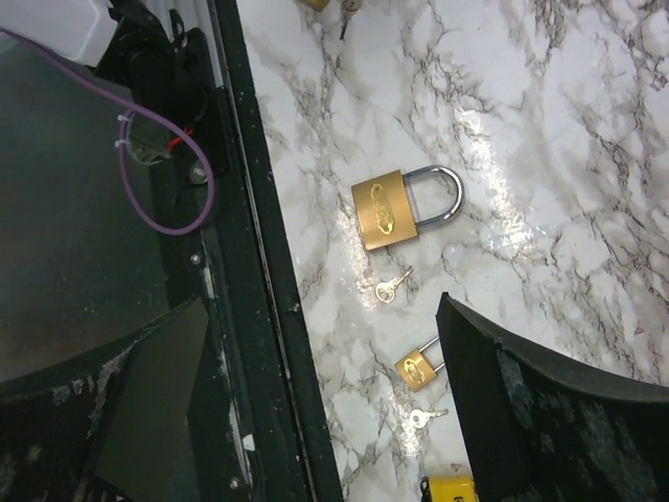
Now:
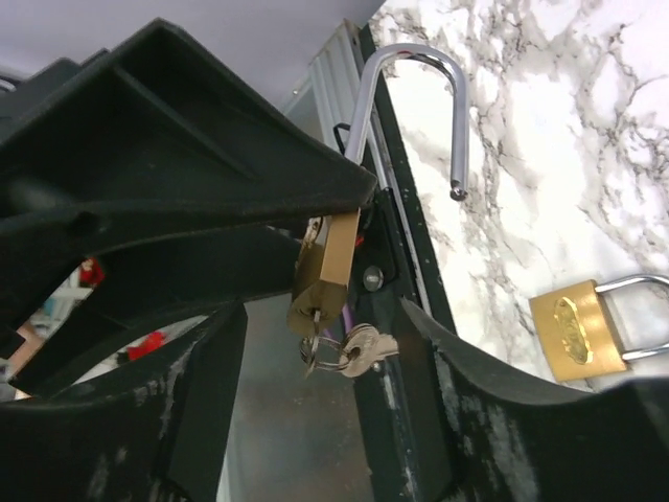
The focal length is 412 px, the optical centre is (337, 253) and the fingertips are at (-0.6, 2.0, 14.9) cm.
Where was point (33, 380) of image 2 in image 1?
out of view
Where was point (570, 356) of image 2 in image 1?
[379, 227]
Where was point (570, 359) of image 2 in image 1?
[378, 230]
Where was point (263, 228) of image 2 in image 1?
out of view
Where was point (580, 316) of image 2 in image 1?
[389, 197]
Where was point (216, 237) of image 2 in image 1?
out of view
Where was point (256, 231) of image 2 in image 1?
out of view
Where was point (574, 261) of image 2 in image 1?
[387, 158]
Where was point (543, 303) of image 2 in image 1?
[362, 188]
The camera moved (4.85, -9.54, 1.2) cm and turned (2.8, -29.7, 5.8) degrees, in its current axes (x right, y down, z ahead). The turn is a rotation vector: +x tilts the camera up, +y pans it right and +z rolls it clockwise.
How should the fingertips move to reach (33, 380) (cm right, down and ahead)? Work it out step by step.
In image 1: out of view, so can't triangulate
Estimated depth ≈ 13.9 cm
Right of the camera = (x − centre x) × depth / focal length = (33 − 337) × 13.9 / 412 = -10.3 cm
Down from the camera = (y − centre y) × depth / focal length = (380 − 253) × 13.9 / 412 = 4.3 cm
From the fingertips = (right, down, depth) − fingertips = (-10.3, 4.3, 13.9) − (-0.6, 2.0, 14.9) = (-9.7, 2.3, -1.0) cm
Would closing now pinch that exact spot? no
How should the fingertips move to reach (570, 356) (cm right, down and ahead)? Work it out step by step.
In image 1: (379, 227)
Lens distortion: small
With the camera's turn undone = (379, 227) rotated by (-2.8, 29.7, -5.8) degrees = (627, 227)
Shift in y = 227 − 356 = -129 px
Pixels from centre = 227 − 253 = -26 px
Depth = (focal length × move down − pixels from centre × move ahead) / shift = (412 × (-9.54) − (-26) × 1.2) / (-129) = (-3930.48 − (-31.2)) / (-129) = -3899.28 / (-129) = 30.2 cm
Right of the camera ≈ 17.3 cm
Down from the camera ≈ 7.6 cm
From the fingertips = (right, down, depth) − fingertips = (17.3, 7.6, 30.2) − (-0.6, 2.0, 14.9) = (17.9, 5.6, 15.3) cm
Would closing now pinch that exact spot? no
